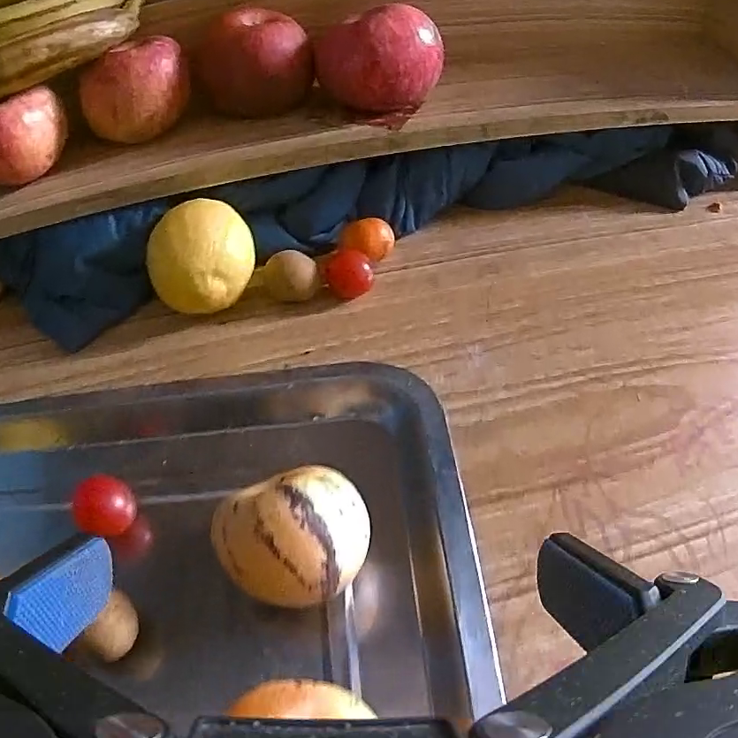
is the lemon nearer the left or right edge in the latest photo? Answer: left
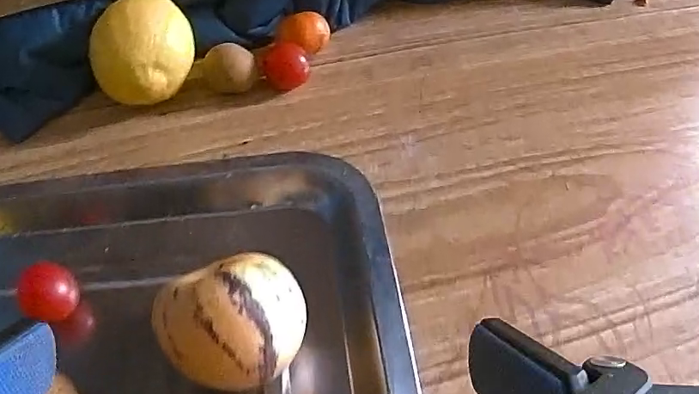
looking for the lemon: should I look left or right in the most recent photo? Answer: left
